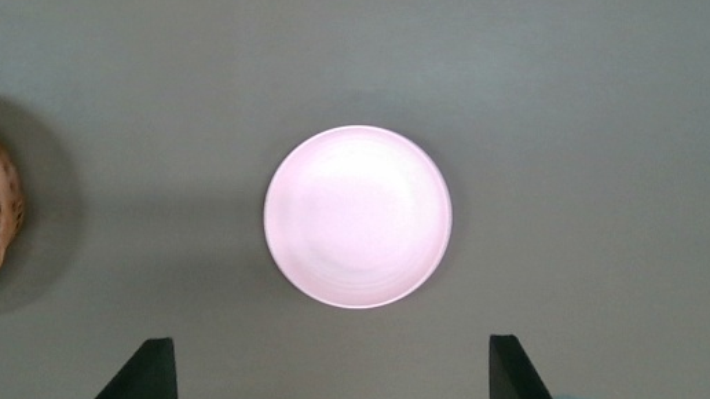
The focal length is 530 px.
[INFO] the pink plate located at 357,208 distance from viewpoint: 57.9 centimetres
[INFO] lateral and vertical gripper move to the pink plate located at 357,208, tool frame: right 0.3 centimetres, down 4.9 centimetres
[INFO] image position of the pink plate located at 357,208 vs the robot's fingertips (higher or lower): higher
